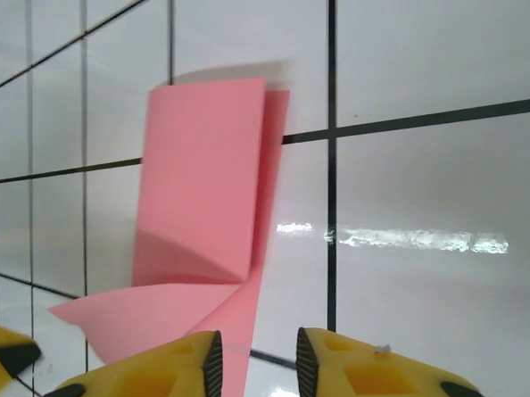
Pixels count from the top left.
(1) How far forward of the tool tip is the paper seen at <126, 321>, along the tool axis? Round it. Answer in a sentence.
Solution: The approach depth from the fingertips to the paper seen at <126, 321> is about 10 cm.
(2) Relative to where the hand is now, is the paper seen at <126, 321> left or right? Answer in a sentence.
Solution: With respect to the fingers, the paper seen at <126, 321> is located on the left.
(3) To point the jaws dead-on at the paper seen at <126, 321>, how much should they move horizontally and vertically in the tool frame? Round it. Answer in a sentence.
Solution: The alignment correction needed for the paper seen at <126, 321> in the tool frame is 8 cm left and 9 cm down.
